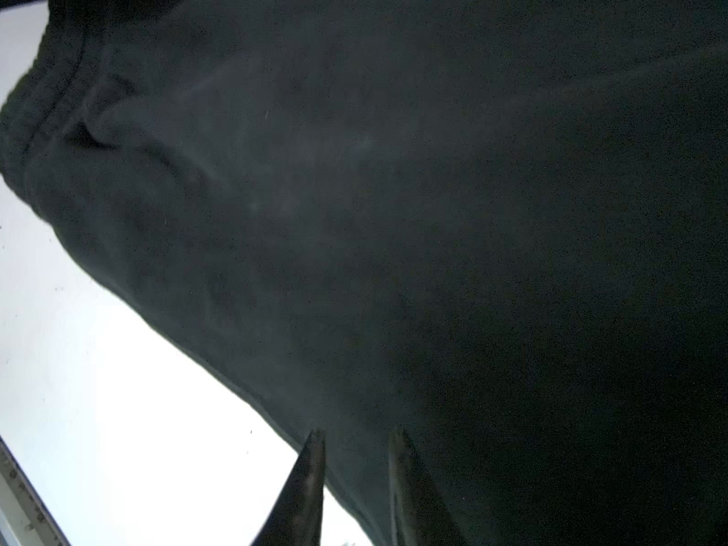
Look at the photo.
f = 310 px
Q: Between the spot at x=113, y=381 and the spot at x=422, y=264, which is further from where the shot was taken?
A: spot at x=113, y=381
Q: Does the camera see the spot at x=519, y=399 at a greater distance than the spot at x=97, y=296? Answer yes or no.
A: no
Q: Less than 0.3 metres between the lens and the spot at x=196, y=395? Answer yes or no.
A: yes
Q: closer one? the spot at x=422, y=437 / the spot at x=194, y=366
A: spot at x=422, y=437
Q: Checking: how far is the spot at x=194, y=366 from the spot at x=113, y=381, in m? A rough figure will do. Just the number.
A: 0.07
